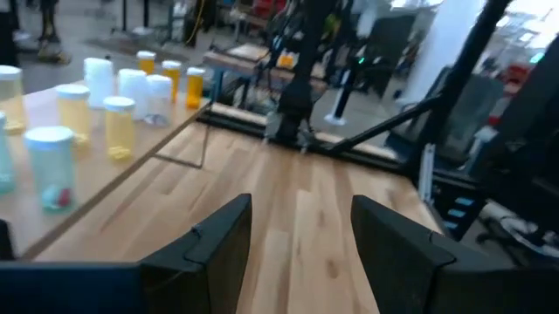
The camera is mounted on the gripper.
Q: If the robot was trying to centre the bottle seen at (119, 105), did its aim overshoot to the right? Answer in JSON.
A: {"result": "yes"}
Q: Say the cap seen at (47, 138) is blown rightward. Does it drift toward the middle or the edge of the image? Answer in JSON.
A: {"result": "the middle"}
